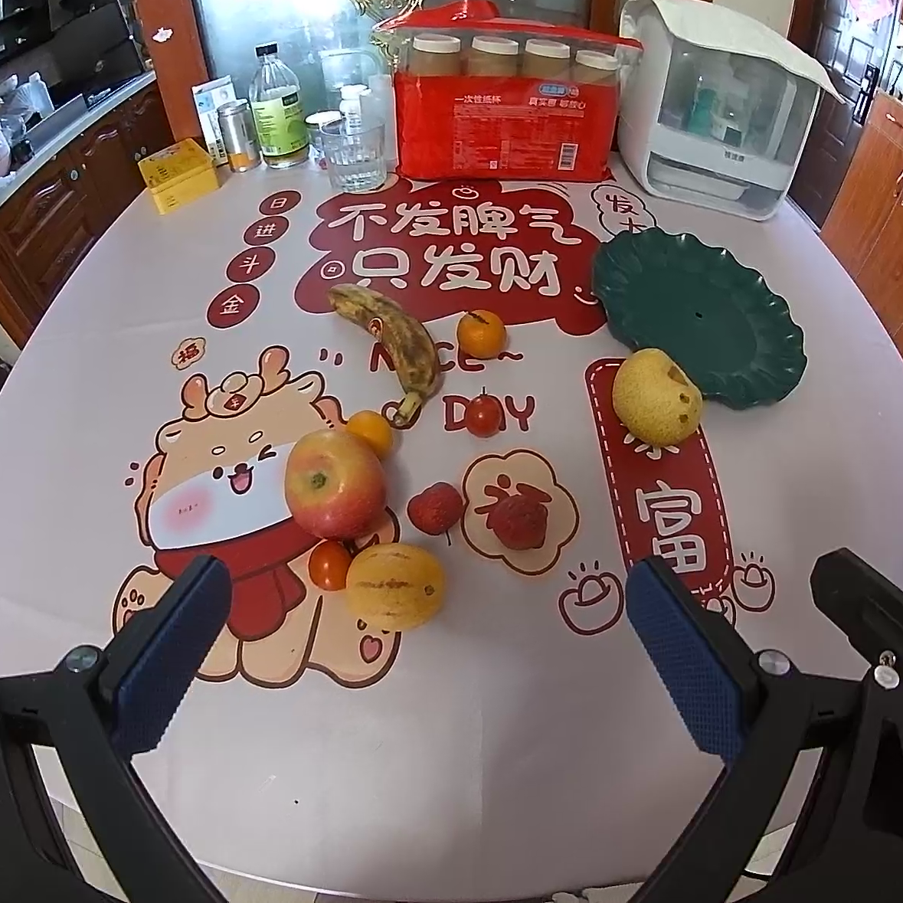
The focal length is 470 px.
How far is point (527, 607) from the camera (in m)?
0.272
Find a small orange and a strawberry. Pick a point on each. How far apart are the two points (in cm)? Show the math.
Small orange: pixel (482, 333), depth ~ 35.8 cm
Strawberry: pixel (436, 508), depth ~ 28.0 cm
Offset across the image ~ 12.7 cm
Depth offset = 35.8 - 28.0 = 7.8 cm
Straight-line distance = sqrt(offset across the image**2 + depth offset**2) = sqrt(12.7**2 + 7.8**2) = 14.9 cm
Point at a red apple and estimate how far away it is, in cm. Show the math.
Pixel: (336, 482)
Opposite edges: (335, 427), (335, 540)
Apparent size = 540 - 427 = 113 px
Physical size ~ 6.7 cm
Distance = focal length * physical size / apparent size = 470 * 6.7 / 113 = 27.9 cm
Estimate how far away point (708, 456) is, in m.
0.325
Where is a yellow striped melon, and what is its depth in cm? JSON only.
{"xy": [394, 588], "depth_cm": 23.3}
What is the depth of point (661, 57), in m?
0.380
